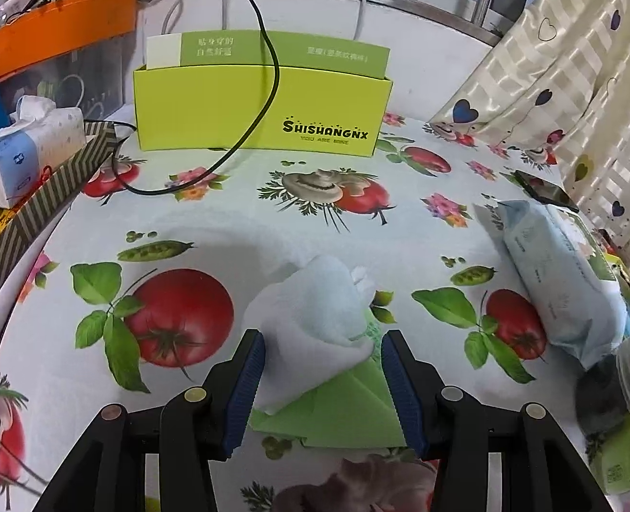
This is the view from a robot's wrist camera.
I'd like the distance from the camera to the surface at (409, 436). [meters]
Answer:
0.072 m.
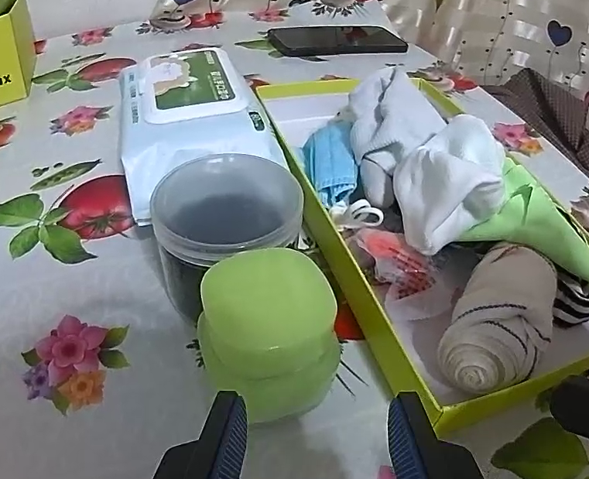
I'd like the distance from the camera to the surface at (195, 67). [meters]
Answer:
0.305 m.
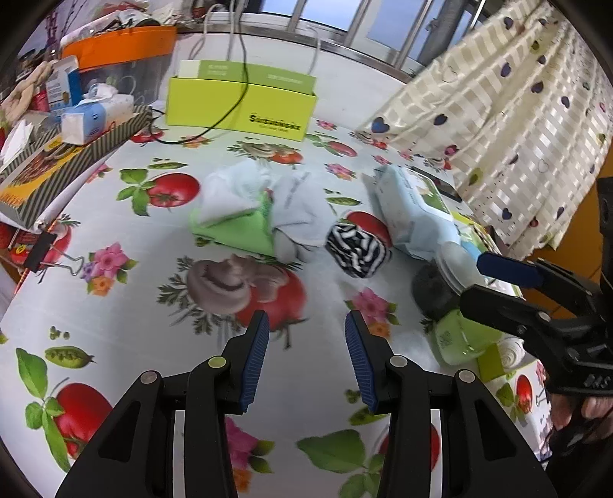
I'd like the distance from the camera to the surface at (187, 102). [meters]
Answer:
0.312 m.
